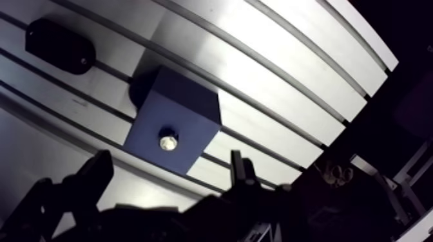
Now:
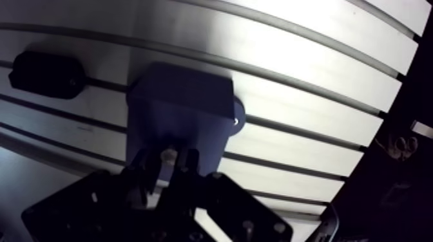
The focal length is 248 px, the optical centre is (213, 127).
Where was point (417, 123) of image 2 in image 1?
[356, 156]
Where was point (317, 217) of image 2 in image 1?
hidden
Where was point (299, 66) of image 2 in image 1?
[269, 97]
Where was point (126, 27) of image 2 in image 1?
[146, 30]
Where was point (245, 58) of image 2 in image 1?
[231, 81]
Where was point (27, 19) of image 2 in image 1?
out of view
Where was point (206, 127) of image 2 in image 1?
[197, 130]
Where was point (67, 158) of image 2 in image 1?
[52, 123]
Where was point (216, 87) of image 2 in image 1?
[206, 100]
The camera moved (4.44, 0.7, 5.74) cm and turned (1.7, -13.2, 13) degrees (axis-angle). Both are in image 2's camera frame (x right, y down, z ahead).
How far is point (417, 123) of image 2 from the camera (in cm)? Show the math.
In image 1: (356, 156)
Lens distortion: too large to triangulate
Depth ~ 129.8 cm
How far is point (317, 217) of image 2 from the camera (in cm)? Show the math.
In image 1: hidden, so can't triangulate
Depth ~ 32.7 cm
